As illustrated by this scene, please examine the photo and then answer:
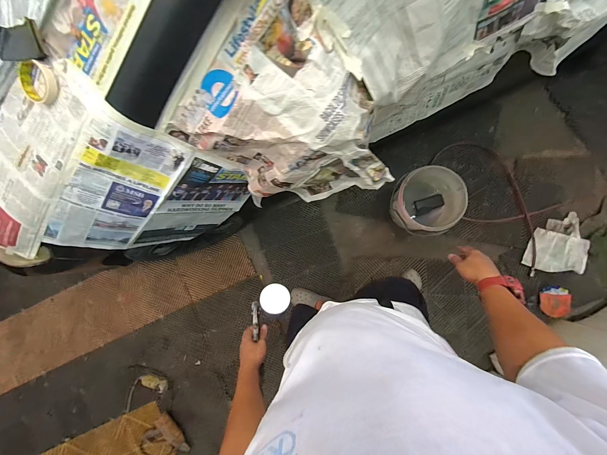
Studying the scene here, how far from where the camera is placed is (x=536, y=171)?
147.0cm

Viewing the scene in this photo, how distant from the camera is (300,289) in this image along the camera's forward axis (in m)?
1.486

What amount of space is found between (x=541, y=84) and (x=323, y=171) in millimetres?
1573

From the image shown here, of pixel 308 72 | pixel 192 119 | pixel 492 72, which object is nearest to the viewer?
pixel 308 72

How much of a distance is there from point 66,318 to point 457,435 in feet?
6.518

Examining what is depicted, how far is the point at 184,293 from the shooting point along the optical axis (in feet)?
4.949

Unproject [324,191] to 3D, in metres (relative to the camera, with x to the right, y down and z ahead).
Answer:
(0.065, -0.113, 0.832)

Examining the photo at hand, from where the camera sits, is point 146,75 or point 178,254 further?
point 178,254

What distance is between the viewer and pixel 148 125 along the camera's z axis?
58.1 cm

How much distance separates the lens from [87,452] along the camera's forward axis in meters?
1.463

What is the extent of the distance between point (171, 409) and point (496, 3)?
2.063 meters

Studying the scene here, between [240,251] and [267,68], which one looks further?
[240,251]

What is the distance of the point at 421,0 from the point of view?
51.8 centimetres

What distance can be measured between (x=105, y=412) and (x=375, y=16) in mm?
2147

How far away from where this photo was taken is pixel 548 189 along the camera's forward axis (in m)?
1.459

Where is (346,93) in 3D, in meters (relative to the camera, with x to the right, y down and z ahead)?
(0.091, -0.285, 0.560)

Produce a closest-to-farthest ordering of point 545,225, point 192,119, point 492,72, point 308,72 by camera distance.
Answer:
point 308,72 → point 192,119 → point 492,72 → point 545,225

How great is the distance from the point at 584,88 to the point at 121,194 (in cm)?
231.2

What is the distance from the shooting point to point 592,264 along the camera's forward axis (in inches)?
56.48

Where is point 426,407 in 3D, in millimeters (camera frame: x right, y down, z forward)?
(109, 159, 234)

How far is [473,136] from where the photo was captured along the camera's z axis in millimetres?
1510

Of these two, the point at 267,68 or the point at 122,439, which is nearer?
the point at 267,68

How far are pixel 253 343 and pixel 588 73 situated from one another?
2.176m
